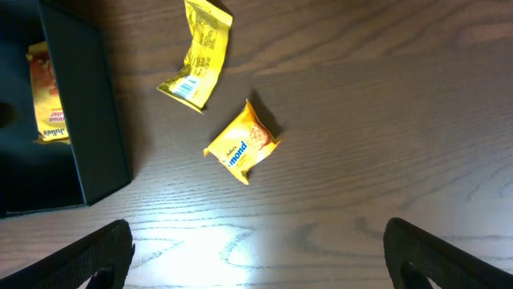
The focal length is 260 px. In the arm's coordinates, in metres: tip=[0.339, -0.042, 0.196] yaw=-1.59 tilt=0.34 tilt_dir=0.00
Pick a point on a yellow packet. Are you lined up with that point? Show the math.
Yellow packet: at (244, 144)
Where the gripper would land: (256, 160)
Offset right in the image ≈ -0.011 m
Offset up in the image ≈ 0.017 m
Image right, in the arm's axes = (cos(yaw), sin(yaw)) = (cos(-1.59), sin(-1.59)) = (-0.019, -1.000)
Image up, in the arm's axes = (-sin(yaw), cos(yaw)) = (1.000, -0.019)
Move = offset right · image right + offset up · image up = -0.011 · (-0.019, -1.000) + 0.017 · (1.000, -0.019) = (0.017, 0.011) m
New position = tip + move = (0.339, -0.042) + (0.017, 0.011) = (0.356, -0.031) m
Length of the move = √(0.017² + 0.011²) = 0.02025 m
Lined up (within 0.02 m)? 0.02025 ≥ 0.02, so no
